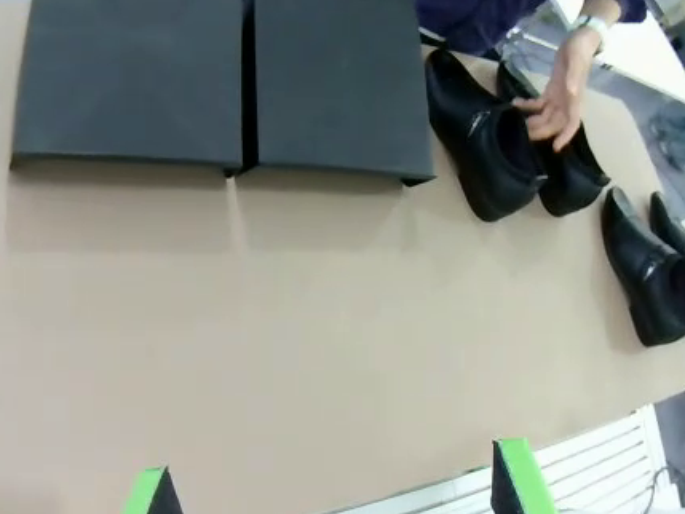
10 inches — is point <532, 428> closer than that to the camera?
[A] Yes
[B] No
B
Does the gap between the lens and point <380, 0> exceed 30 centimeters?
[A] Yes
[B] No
A
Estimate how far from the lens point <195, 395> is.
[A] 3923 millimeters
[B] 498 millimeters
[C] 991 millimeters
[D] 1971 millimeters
B
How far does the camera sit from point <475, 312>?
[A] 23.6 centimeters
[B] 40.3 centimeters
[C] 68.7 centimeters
C
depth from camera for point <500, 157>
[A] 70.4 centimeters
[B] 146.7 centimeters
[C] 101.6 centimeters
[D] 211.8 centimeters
A
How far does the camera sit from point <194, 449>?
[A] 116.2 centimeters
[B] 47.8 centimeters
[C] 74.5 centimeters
B
